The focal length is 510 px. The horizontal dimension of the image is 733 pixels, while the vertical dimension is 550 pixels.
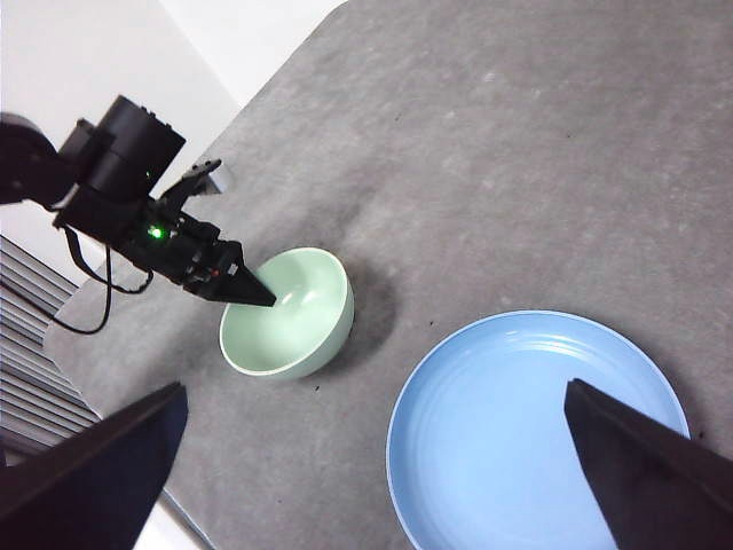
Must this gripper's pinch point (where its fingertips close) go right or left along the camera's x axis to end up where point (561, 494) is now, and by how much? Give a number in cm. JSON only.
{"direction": "right", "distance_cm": 12.1}

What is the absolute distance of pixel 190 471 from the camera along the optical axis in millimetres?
484

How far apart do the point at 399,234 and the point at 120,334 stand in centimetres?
38.1

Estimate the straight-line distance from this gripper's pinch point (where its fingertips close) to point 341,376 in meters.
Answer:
0.355

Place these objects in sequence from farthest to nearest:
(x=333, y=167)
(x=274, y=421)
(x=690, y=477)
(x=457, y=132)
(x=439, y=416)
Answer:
(x=333, y=167) > (x=457, y=132) > (x=274, y=421) > (x=439, y=416) > (x=690, y=477)

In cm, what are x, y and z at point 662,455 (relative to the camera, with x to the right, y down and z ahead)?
(4.7, 3.0, 8.6)

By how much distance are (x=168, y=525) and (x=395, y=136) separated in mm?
486

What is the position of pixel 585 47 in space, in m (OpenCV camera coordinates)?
(0.239, -0.257, 0.591)

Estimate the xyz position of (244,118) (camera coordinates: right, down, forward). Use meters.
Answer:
(-0.216, -0.255, 0.852)

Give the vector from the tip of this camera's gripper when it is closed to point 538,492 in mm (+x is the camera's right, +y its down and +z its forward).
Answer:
(108, 116, 223)

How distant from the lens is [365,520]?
38.7cm

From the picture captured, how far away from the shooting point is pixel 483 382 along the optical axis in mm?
405

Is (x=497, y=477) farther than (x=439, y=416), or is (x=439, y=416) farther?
(x=439, y=416)

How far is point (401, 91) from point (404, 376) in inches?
16.67

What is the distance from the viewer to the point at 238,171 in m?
0.764

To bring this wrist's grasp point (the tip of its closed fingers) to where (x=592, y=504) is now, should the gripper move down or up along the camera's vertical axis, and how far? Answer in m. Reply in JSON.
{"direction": "down", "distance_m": 0.117}

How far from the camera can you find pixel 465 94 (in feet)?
2.085

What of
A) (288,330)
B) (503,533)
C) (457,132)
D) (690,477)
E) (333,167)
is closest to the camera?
(690,477)

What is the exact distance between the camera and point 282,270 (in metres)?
0.531

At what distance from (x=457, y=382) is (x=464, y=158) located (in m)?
0.269

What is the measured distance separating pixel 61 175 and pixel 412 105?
43.0 centimetres

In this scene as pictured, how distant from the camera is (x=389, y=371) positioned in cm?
45.3

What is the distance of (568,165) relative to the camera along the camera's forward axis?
502 millimetres

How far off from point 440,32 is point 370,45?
0.403 feet

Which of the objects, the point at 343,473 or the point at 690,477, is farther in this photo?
the point at 343,473

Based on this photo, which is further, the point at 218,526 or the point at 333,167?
the point at 333,167

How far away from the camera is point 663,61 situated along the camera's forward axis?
0.527 meters
